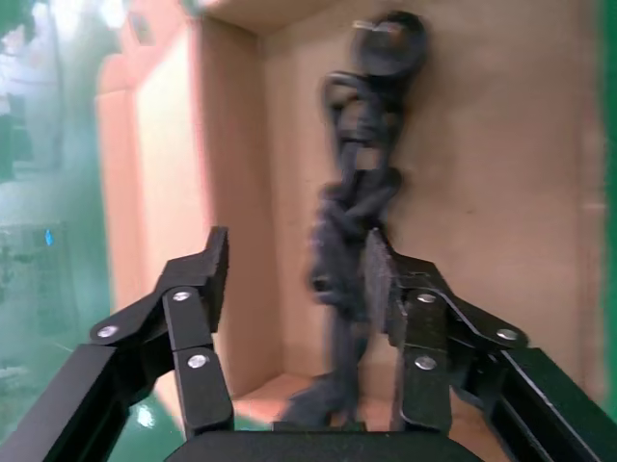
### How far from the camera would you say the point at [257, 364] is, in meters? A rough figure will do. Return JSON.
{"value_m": 0.28}

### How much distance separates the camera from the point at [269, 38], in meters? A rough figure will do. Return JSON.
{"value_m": 0.27}

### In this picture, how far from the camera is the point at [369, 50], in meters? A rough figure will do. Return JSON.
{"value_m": 0.21}

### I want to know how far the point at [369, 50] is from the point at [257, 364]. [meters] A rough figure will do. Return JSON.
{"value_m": 0.20}

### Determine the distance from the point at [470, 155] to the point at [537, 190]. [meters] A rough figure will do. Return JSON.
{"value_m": 0.03}

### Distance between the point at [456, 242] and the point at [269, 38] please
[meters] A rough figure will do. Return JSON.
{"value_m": 0.17}

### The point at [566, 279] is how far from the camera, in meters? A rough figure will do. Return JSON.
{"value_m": 0.19}

